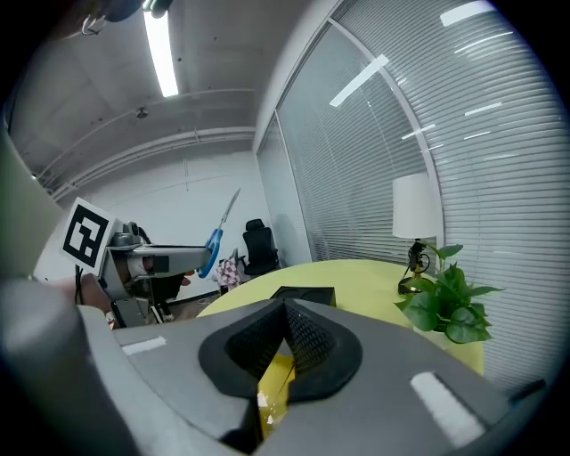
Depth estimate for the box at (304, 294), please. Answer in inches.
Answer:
approx. 16.1in
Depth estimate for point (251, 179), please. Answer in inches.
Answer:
approx. 93.8in
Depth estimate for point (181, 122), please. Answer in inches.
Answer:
approx. 66.8in
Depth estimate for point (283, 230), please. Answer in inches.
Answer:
approx. 75.2in
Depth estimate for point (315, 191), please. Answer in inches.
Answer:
approx. 42.8in
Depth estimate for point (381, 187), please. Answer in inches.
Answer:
approx. 23.2in
